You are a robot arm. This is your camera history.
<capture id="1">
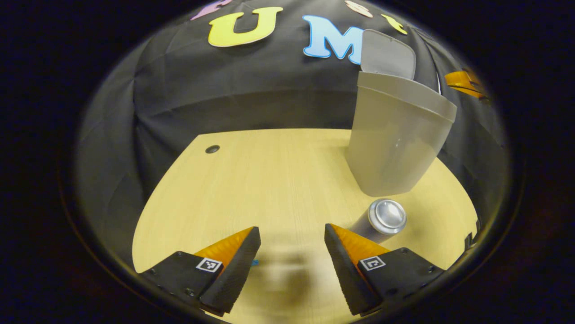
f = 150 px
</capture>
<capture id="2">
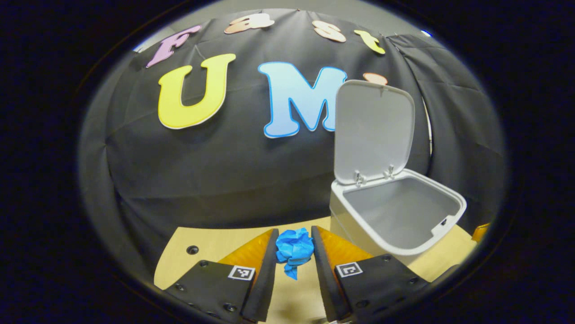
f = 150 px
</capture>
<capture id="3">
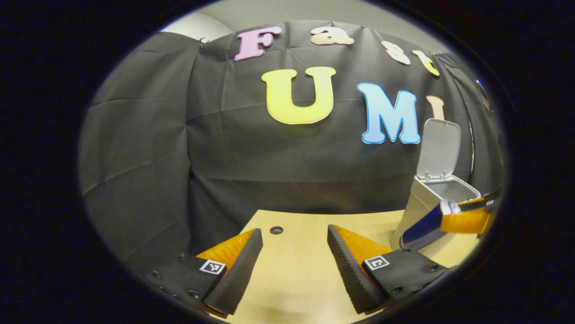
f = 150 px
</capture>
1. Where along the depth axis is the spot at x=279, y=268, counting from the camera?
approximately 36.0 centimeters
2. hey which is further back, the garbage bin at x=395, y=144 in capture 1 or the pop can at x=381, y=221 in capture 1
the garbage bin
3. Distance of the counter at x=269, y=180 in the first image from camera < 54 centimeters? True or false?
true
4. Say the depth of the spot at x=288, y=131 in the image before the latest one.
approximately 46.8 centimeters
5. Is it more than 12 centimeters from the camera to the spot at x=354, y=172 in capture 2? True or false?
true
